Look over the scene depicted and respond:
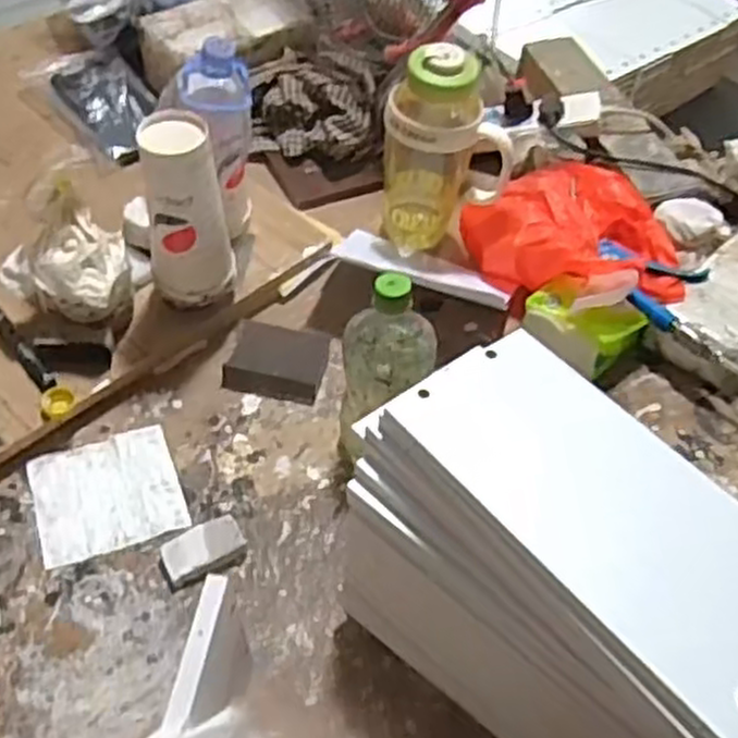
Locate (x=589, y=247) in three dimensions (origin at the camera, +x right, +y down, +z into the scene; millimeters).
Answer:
(244, -135, 937)

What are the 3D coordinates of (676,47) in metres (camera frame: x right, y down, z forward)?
(0.850, -0.890, 2.339)

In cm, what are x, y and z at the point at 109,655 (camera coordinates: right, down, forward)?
(-20.6, 22.7, 66.4)

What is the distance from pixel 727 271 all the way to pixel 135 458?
0.68m

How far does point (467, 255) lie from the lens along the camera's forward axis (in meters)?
1.03

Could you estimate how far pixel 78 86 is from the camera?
1086mm

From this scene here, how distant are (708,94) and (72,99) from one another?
2119 mm

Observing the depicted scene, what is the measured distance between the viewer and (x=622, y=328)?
34.98 inches

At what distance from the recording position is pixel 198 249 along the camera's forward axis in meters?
0.81

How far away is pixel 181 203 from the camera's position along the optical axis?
0.76 m

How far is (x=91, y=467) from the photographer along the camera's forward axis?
774mm

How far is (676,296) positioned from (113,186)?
2.225 feet

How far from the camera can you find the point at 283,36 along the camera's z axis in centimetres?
110.2

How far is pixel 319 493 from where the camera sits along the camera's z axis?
2.561 ft

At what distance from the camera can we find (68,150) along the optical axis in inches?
30.71

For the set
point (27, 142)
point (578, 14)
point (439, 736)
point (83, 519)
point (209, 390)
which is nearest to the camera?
point (439, 736)

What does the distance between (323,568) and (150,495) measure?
0.17 metres

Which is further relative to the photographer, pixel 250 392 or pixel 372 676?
pixel 250 392

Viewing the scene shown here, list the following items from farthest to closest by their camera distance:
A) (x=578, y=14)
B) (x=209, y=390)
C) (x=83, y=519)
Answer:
(x=578, y=14)
(x=209, y=390)
(x=83, y=519)

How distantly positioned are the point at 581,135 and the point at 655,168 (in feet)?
0.34

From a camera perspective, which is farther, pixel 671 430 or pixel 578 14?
pixel 578 14

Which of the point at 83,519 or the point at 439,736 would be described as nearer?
the point at 439,736

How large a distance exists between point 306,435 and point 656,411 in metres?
0.37
